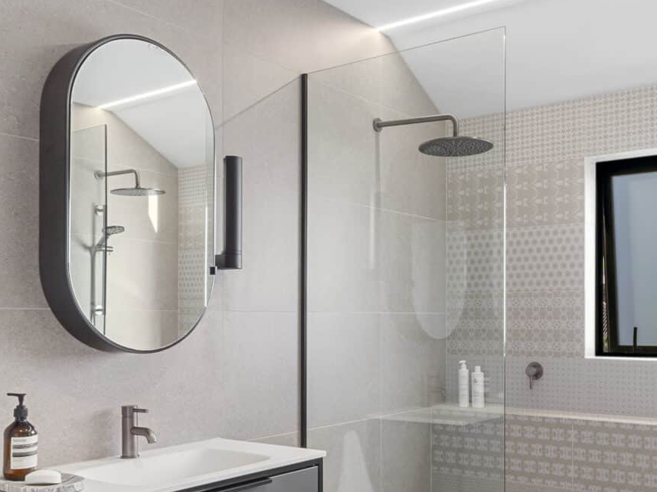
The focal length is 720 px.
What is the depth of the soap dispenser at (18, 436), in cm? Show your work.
Edges: (23, 393), (19, 481)
True size: about 21.1 cm
Apparent size = sqrt((23 - 19)^2 + (481 - 393)^2) = 88 px
Depth = focal length * true size / apparent size = 720 * 21.1 / 88 = 172.6 cm
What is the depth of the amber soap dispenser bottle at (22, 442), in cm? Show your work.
Edges: (22, 392), (19, 481)
True size: about 21.1 cm
Apparent size = sqrt((22 - 19)^2 + (481 - 392)^2) = 89 px
Depth = focal length * true size / apparent size = 720 * 21.1 / 89 = 170.7 cm
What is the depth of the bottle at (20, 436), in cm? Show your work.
Edges: (22, 393), (19, 481)
True size: about 21.1 cm
Apparent size = sqrt((22 - 19)^2 + (481 - 393)^2) = 88 px
Depth = focal length * true size / apparent size = 720 * 21.1 / 88 = 172.6 cm
